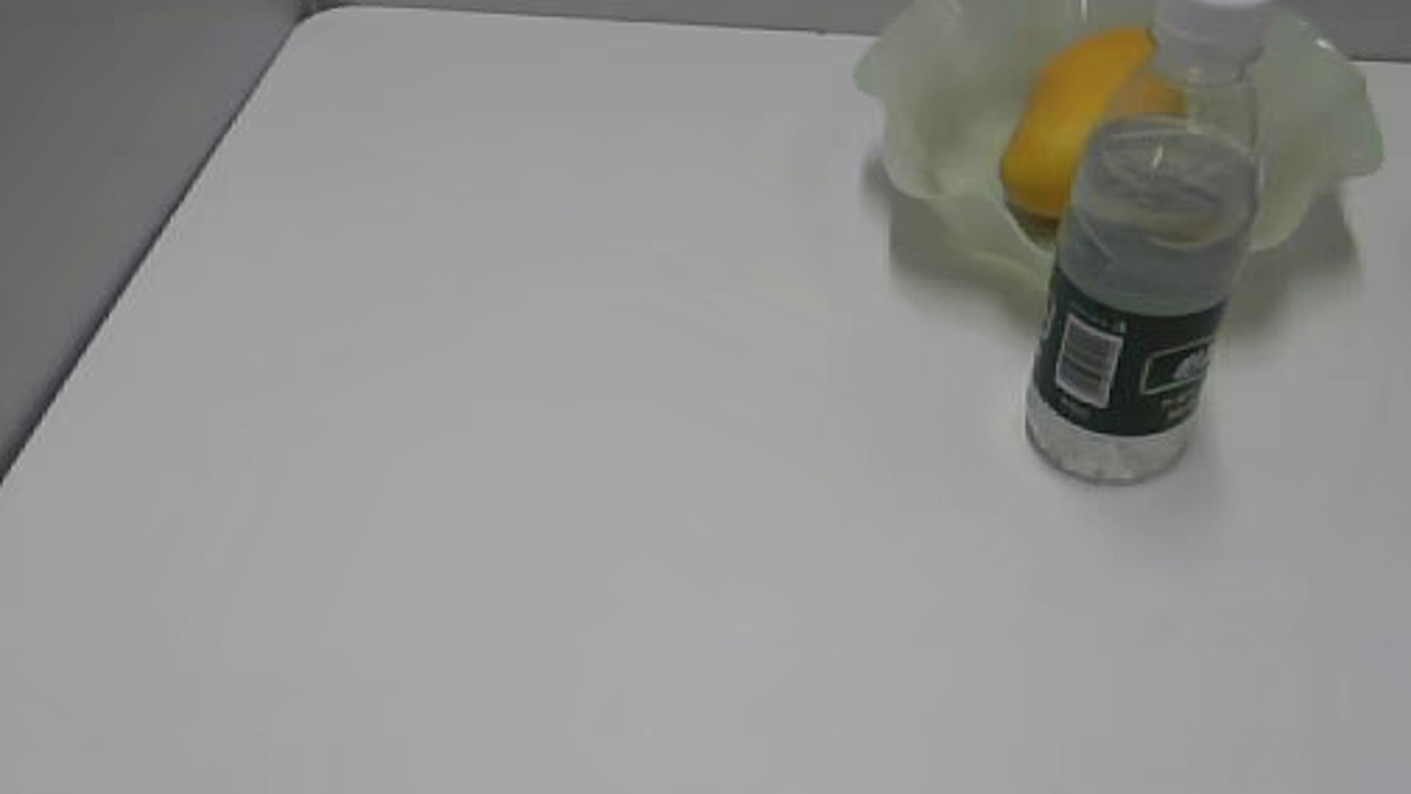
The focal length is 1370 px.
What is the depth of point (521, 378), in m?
0.516
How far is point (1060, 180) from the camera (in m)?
0.549
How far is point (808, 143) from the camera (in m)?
0.624
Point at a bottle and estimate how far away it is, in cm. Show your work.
Location: (1160, 211)
Edges: (1074, 191), (1245, 243)
Apparent span = √((1245 − 1074)² + (243 − 191)²) = 179 px
Real span ≈ 5.4 cm
Distance = focal length × real span ÷ apparent span = 1370 × 5.4 ÷ 179 = 41.3 cm
